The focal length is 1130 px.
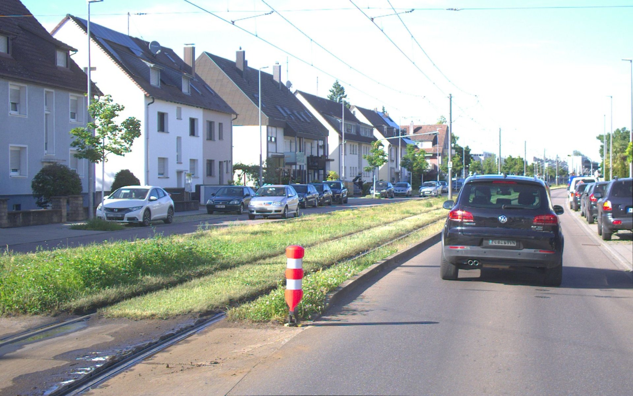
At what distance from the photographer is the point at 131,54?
71.0m

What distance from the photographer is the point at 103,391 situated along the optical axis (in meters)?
8.03

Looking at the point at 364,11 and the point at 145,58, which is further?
the point at 145,58

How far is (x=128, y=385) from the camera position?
836 cm

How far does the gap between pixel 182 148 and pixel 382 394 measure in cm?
6621

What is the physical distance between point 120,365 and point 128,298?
478 centimetres

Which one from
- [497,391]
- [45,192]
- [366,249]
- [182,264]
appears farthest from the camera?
[45,192]

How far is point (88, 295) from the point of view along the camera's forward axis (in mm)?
13302

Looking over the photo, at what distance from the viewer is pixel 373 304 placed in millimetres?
14121

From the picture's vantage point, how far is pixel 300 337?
11.1 metres

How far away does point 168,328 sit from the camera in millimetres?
11368

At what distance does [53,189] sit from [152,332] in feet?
127

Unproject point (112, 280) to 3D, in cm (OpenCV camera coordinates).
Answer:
(-257, 109, 1438)

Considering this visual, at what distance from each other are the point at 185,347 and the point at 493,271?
7.56 metres

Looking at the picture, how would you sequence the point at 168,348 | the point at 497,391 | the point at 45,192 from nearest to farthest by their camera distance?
the point at 497,391 < the point at 168,348 < the point at 45,192

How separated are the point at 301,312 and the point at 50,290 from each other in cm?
310

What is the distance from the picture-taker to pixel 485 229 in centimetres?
1639

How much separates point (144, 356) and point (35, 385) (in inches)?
66.4

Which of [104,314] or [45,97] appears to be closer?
[104,314]

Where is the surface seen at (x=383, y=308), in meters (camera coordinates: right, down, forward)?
(0.84, 1.37, 13.68)

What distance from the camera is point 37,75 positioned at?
5248 cm

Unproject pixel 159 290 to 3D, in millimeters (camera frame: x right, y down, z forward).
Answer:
(-2044, 1266, 14884)

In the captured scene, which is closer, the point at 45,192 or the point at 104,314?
the point at 104,314
